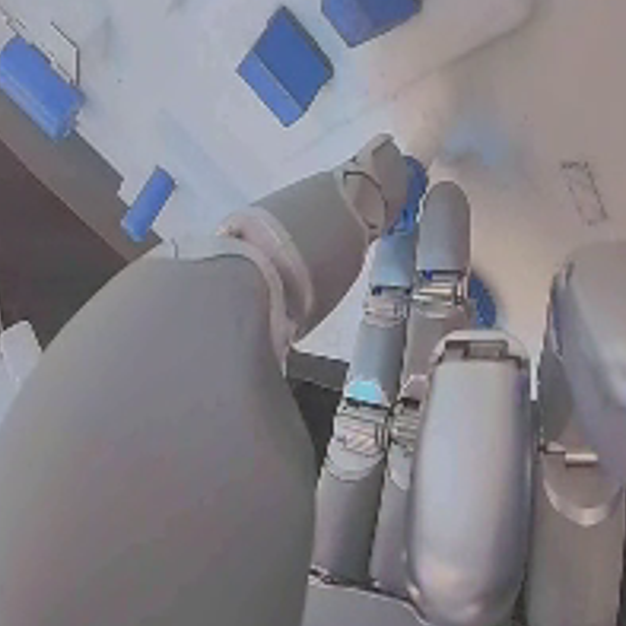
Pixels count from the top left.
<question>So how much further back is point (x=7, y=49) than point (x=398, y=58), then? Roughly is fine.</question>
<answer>0.12 m</answer>
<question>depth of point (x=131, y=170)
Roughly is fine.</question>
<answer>0.30 m</answer>
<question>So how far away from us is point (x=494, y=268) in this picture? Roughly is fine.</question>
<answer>0.15 m</answer>
